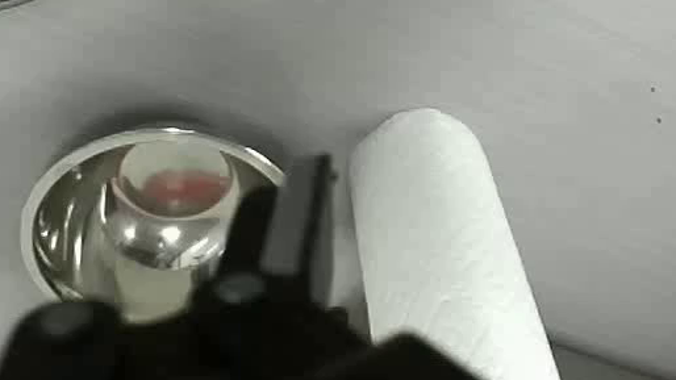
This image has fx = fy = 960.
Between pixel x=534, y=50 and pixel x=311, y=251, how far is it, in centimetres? Approximately 51.4 cm.
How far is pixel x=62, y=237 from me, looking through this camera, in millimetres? Approximately 642 mm.
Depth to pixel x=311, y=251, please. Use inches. Approximately 5.1 in.
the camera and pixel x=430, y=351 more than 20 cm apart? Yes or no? No.
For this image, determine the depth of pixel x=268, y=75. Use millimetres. Approximately 640 mm.
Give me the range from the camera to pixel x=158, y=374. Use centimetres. Approximately 11.3 cm.
